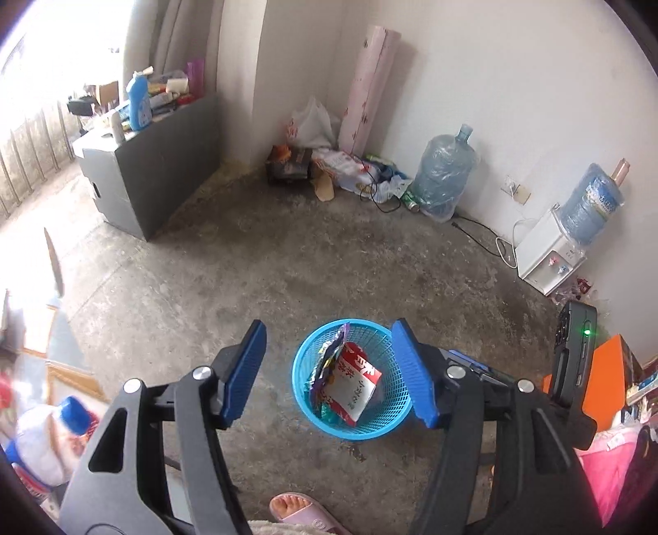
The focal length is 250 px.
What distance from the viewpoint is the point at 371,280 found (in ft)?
2.81

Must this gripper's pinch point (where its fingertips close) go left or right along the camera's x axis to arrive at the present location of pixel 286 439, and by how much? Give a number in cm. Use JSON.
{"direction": "left", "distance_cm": 10.8}

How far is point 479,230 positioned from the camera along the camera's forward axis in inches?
48.89

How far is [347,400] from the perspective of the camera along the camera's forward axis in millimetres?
482

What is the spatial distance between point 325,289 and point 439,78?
44.76 inches

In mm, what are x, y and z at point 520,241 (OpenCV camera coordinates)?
(1131, -131, 1201)

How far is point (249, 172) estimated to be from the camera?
3.626ft

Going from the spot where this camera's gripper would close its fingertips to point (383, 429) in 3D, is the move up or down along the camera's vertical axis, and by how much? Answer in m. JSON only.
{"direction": "down", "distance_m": 0.267}

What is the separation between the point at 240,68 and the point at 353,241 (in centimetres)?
88.4

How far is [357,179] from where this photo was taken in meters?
1.09

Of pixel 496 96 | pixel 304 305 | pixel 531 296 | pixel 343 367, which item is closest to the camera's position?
pixel 343 367

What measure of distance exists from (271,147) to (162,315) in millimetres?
910

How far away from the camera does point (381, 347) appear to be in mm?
531

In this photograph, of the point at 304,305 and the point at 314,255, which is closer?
the point at 304,305

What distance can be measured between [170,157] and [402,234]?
976 millimetres

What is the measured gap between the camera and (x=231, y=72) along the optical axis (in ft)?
2.62

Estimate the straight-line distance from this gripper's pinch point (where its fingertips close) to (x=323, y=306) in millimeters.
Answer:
632

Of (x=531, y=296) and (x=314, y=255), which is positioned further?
(x=531, y=296)

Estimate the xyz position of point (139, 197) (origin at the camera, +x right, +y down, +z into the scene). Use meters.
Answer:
(-0.636, -0.217, 0.640)

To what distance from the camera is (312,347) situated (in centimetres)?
47.2

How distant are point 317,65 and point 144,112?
2.854ft

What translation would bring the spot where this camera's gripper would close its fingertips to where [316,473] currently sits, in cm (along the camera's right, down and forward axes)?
(-3.5, 47.2, 32.3)

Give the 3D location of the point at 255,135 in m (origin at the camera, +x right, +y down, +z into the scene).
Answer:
(-0.344, -0.574, 1.001)

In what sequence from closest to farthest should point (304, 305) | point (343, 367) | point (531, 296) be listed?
point (343, 367) → point (304, 305) → point (531, 296)

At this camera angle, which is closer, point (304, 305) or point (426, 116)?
point (304, 305)

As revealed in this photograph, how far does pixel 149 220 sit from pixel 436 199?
4.010 feet

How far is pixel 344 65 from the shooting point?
102.5 cm
